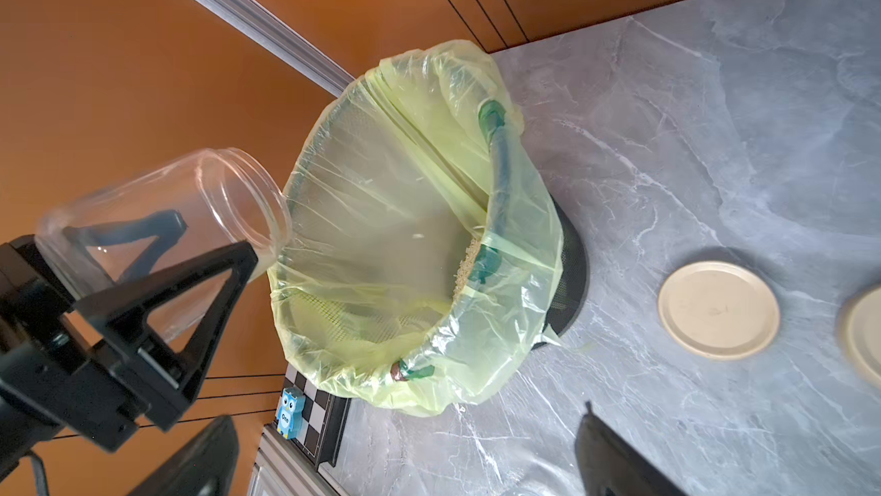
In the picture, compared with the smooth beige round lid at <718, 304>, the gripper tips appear lower.
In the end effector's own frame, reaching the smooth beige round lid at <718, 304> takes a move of 28 cm to the right, 10 cm down and 19 cm forward.
